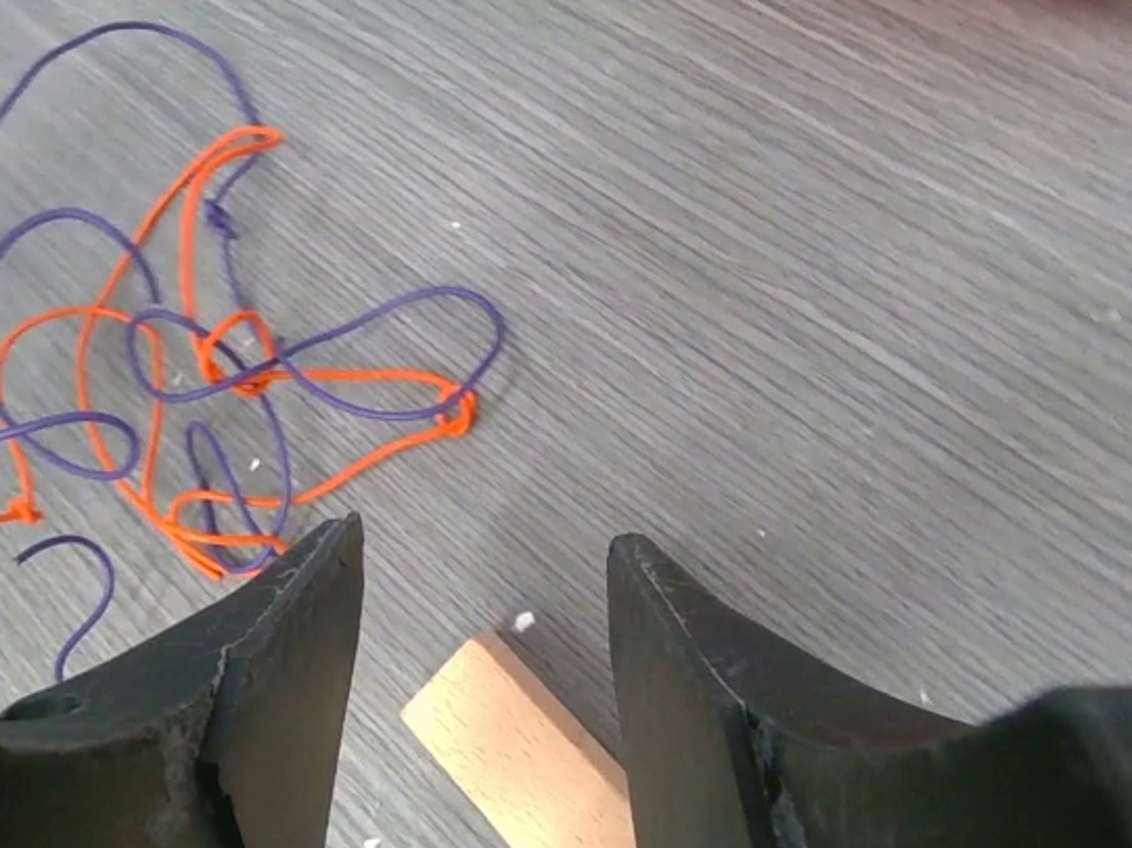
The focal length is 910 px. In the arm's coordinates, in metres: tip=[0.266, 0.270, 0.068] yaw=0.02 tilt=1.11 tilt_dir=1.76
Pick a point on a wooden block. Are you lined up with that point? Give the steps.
Wooden block: pixel (538, 767)
Where the gripper would land if lowered vertically: (565, 567)
Offset right in the picture: about -0.003 m
Offset up in the picture: about -0.041 m
Picture right, in the arm's axes = (cos(yaw), sin(yaw)) = (cos(0.02), sin(0.02)) = (1.000, 0.020)
Picture up, in the arm's axes = (-sin(yaw), cos(yaw)) = (-0.020, 1.000)
Move = offset right * picture right + offset up * picture up = -0.003 * (1.000, 0.020) + (-0.041) * (-0.020, 1.000) = (-0.002, -0.041) m
Target = tip + move = (0.266, 0.270) + (-0.002, -0.041) = (0.264, 0.229) m
Distance to move = sqrt((-0.002)^2 + (-0.041)^2) = 0.041 m
Lined up (within 0.02 m)? 0.041 >= 0.02, so no
